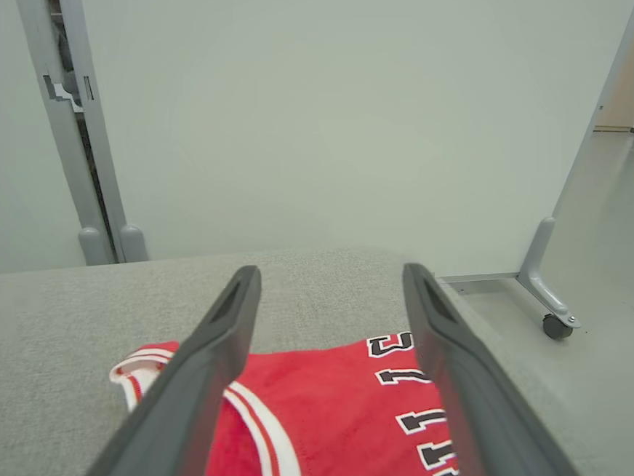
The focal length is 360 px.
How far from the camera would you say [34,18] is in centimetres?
51.6

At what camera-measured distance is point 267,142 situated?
2.219ft

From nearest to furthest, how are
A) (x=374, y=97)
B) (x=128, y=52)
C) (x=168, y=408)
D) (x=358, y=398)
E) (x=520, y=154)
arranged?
(x=168, y=408), (x=358, y=398), (x=128, y=52), (x=374, y=97), (x=520, y=154)

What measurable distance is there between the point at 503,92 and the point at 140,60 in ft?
2.25

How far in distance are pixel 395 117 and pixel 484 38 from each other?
0.22 metres

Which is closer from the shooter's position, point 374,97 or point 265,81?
point 265,81

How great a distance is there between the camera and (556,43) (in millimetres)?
708

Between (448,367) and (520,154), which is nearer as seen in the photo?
(448,367)

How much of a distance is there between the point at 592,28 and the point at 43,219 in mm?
1132

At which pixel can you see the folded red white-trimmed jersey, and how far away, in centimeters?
[326,415], 18.7 centimeters

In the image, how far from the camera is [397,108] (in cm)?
70.1

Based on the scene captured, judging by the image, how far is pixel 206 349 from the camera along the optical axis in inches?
3.02

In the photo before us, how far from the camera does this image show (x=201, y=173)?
67.6 cm

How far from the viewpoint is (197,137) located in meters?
0.64

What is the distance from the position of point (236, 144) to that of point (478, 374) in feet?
2.14

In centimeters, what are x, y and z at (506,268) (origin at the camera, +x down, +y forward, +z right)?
(8.4, 98.1, 52.4)

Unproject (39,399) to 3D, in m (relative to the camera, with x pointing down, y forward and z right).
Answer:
(0.099, 0.212, -0.170)

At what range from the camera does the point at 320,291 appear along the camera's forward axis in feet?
1.10
